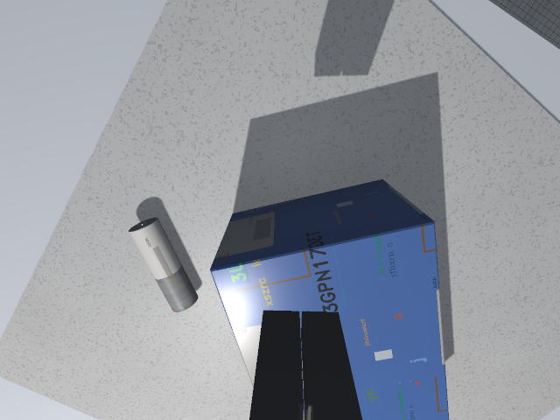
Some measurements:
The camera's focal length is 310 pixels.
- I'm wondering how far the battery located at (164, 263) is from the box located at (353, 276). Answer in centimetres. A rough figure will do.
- 13 centimetres
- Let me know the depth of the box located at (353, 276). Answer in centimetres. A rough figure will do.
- Roughly 15 centimetres from the viewpoint.
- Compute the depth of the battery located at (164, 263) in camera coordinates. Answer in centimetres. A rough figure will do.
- It's 22 centimetres away.
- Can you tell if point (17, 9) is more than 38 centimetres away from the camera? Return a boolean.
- false
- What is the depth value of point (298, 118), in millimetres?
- Approximately 201 millimetres.
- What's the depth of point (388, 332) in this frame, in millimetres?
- Roughly 164 millimetres from the viewpoint.
